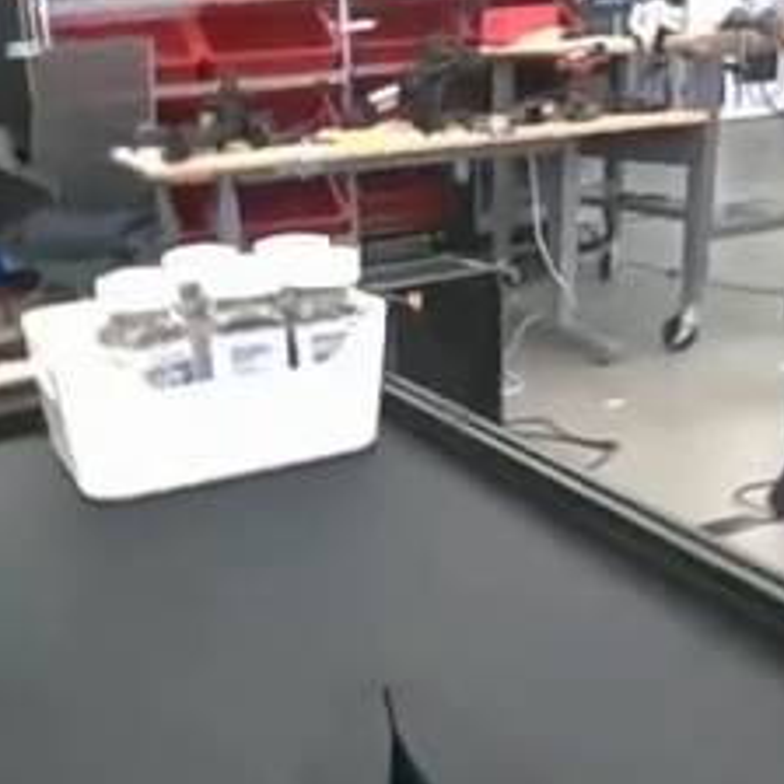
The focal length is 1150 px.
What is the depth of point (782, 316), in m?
4.146
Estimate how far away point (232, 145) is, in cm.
366.9
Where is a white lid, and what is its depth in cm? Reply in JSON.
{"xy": [138, 285], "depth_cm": 62.0}
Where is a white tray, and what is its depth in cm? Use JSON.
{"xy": [145, 439], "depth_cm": 62.9}
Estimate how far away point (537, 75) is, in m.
3.986
